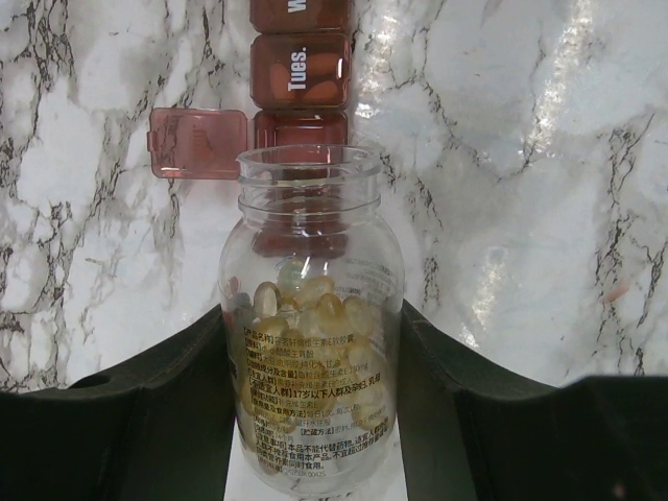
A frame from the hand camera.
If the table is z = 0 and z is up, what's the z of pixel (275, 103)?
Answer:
It's 22 mm up.
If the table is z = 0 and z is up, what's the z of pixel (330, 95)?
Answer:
Its height is 18 mm.
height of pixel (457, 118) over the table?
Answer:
It's 0 mm up.
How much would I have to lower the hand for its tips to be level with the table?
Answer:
The tips are 44 mm up.
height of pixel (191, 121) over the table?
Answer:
Its height is 27 mm.
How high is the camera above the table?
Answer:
It's 187 mm up.
